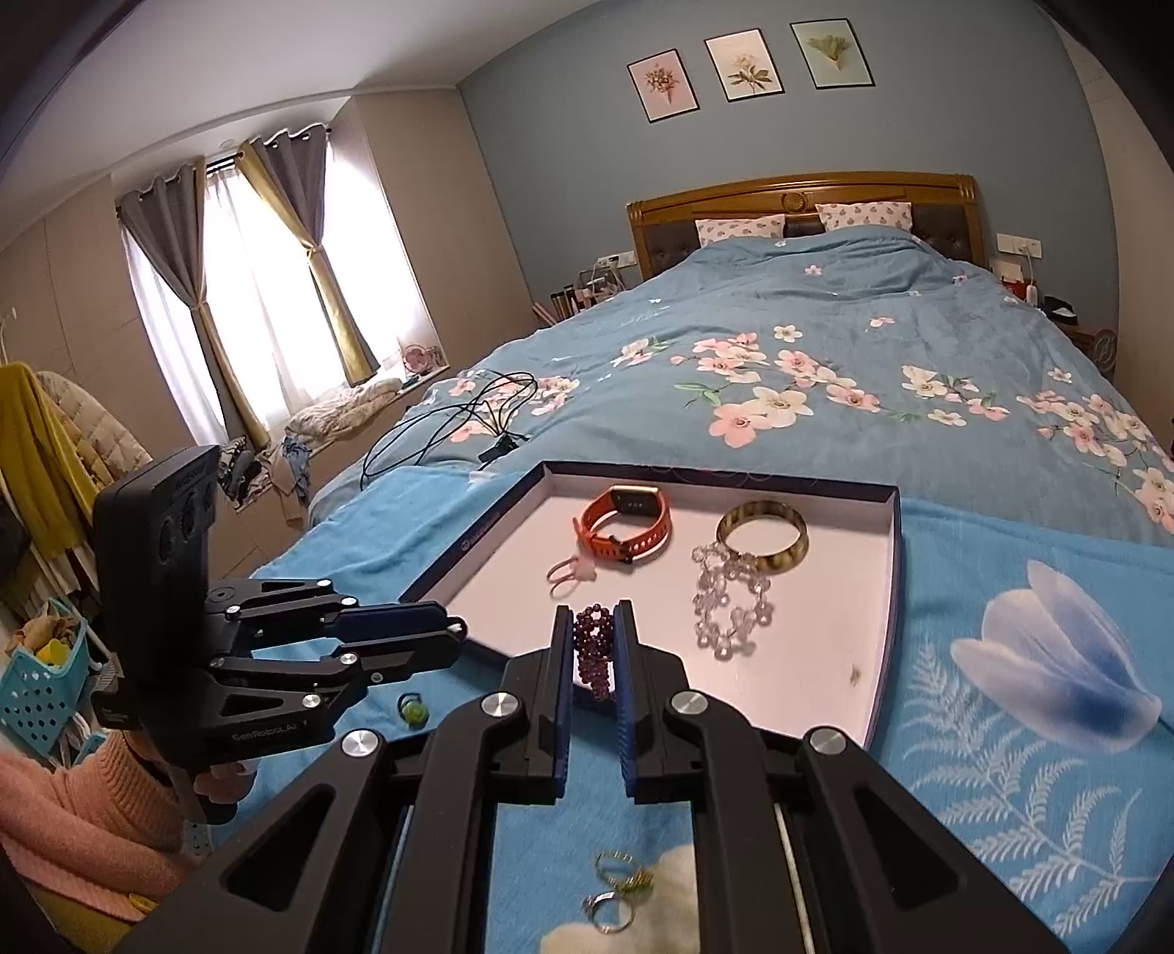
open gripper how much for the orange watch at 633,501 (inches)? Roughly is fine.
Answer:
Just about 3 in.
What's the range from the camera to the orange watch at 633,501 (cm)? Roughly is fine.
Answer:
The camera is 34 cm from the orange watch at 633,501.
